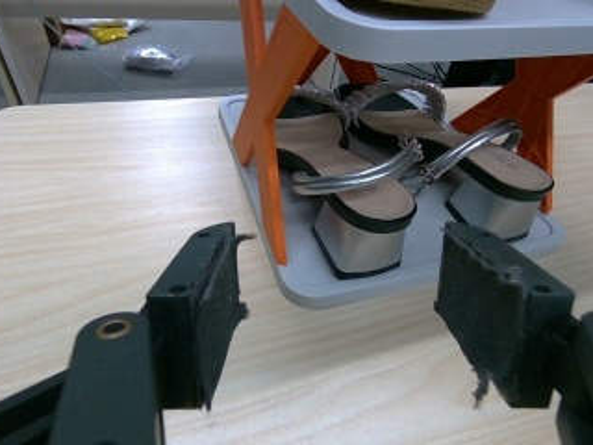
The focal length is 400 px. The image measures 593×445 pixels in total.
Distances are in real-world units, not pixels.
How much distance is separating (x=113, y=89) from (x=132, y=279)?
1.704 meters

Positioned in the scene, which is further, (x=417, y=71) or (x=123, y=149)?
(x=417, y=71)

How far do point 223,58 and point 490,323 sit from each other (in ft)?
7.231

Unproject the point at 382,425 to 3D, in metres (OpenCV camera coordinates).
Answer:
(0.046, 0.109, 0.213)

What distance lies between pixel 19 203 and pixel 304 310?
0.739 ft

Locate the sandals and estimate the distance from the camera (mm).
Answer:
[391, 173], 221 mm

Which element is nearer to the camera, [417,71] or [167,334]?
[167,334]

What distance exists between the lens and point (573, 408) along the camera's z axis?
6.5 cm

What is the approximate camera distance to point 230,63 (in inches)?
79.92

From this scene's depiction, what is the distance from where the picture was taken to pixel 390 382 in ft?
0.754

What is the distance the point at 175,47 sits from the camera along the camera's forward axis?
82.20 inches

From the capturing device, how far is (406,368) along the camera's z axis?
0.237 m

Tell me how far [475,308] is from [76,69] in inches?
83.30

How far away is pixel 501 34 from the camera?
153 millimetres

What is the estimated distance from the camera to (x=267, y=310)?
0.840ft

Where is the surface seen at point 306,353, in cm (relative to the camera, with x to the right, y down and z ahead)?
(0.6, 7.7, 23.8)

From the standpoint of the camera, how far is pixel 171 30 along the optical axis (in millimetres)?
2238

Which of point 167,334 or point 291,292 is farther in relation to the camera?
point 291,292
